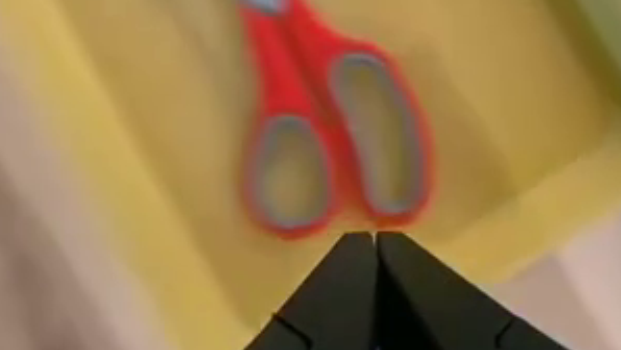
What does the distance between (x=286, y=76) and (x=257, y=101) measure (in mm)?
17

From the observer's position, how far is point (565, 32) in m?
0.26

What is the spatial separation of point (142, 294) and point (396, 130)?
0.381ft

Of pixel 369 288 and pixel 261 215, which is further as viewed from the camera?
pixel 261 215

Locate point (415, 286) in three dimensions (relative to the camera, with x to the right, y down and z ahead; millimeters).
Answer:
(13, 14, 87)

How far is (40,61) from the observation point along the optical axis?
271mm

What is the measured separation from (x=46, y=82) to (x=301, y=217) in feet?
0.38

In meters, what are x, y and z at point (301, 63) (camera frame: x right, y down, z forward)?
(-0.003, -0.042, 0.258)

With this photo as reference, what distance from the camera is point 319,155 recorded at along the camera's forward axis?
258mm

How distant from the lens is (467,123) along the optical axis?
264mm

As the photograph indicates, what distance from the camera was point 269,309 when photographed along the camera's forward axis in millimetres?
262

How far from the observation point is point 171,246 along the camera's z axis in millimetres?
266

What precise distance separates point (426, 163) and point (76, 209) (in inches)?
5.38

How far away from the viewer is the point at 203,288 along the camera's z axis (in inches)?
10.41

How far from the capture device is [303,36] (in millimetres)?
257

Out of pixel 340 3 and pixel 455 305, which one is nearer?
pixel 455 305

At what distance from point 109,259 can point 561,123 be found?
0.18 metres

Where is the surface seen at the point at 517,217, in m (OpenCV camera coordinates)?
(0.078, 0.016, 0.254)

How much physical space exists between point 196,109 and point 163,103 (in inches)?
0.53

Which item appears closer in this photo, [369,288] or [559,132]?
[369,288]

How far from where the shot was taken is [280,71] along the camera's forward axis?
0.26 meters
